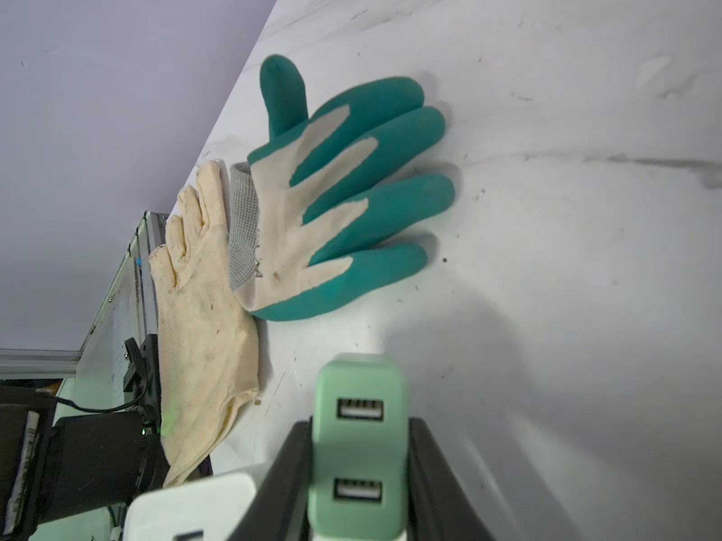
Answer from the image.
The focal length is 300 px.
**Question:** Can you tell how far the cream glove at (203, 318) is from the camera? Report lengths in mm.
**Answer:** Around 243 millimetres.

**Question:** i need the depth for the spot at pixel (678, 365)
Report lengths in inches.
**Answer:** Around 3.2 inches.

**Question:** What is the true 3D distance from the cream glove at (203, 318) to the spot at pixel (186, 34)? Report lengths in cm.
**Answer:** Around 30.7 centimetres.

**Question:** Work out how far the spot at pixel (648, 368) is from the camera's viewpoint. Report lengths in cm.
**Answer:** Around 8.5 centimetres.

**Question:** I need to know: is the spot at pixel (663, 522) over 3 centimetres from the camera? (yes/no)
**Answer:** Yes.

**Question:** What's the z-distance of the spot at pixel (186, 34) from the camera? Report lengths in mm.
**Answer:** Around 334 millimetres.

